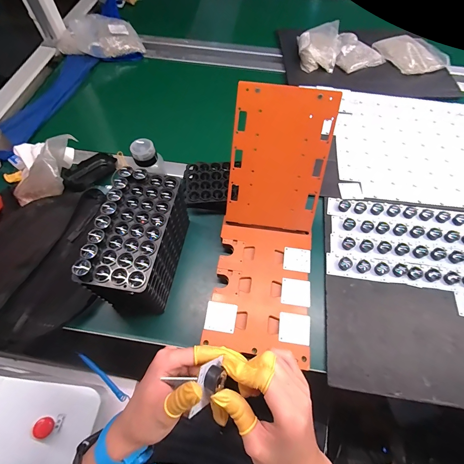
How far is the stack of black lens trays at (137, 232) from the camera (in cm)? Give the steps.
Edge pixels: (161, 174), (120, 314)
True size: about 24.3 cm
Size in the image = sqrt((161 - 120)^2 + (314 - 174)^2) = 146 px
Focal length: about 270 px
Distance from the camera = focal length * true size / size in the image = 270 * 24.3 / 146 = 44.9 cm
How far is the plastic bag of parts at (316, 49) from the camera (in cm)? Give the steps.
Edge pixels: (330, 21), (330, 73)
True size: about 15.5 cm
Size in the image = 73 - 21 = 52 px
Distance from the camera = focal length * true size / size in the image = 270 * 15.5 / 52 = 80.5 cm
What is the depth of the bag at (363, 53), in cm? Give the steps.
Edge pixels: (335, 60), (385, 60)
True size: about 15.1 cm
Size in the image = 385 - 335 = 50 px
Distance from the camera = focal length * true size / size in the image = 270 * 15.1 / 50 = 81.5 cm
